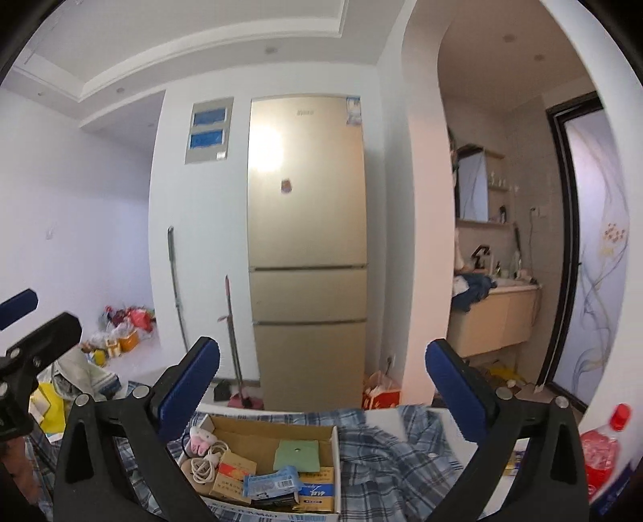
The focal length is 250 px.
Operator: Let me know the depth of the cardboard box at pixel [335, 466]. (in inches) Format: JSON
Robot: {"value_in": 11.2}
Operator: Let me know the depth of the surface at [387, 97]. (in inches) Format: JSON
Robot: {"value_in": 50.7}
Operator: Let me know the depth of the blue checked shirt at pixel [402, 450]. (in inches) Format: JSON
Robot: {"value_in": 11.4}
